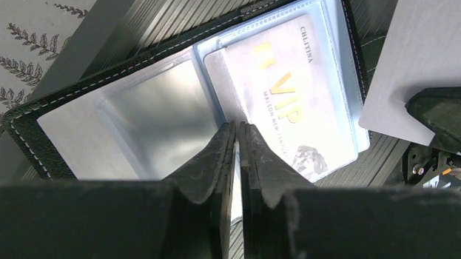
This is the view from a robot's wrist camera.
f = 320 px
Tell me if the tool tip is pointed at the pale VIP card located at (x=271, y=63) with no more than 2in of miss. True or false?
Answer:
true
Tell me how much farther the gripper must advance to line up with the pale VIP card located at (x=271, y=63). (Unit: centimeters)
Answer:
approx. 2.2cm
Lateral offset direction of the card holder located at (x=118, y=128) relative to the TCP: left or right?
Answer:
left
